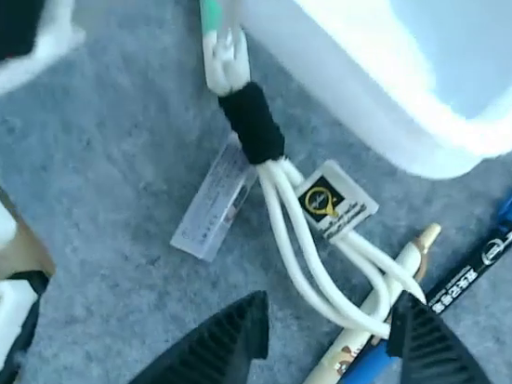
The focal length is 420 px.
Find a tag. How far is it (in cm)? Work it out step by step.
Location: (335, 204)
Edges: (308, 178), (356, 225)
Apparent size = sqrt((356 - 308)^2 + (225 - 178)^2) = 67 px
True size ≈ 2.8 cm
Distance = focal length * true size / apparent size = 420 * 2.8 / 67 = 17.6 cm
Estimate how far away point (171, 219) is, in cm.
18.9
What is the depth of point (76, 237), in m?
0.19
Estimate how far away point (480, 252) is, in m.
0.18
